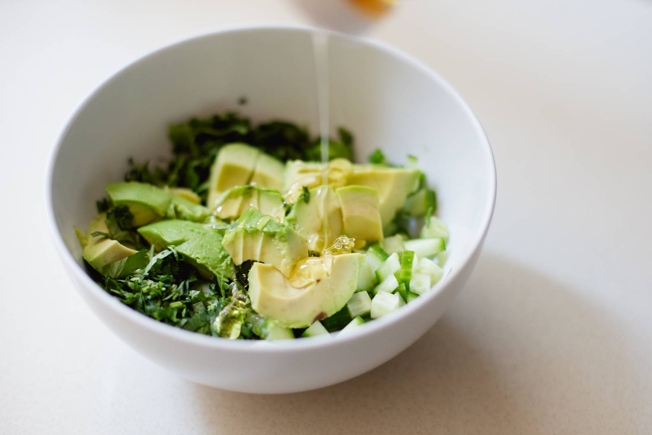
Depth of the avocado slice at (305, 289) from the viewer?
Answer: 0.35 m
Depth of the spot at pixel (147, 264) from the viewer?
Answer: 0.38 m
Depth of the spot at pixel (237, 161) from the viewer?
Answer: 0.43 m
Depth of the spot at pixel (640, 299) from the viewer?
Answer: 0.41 m
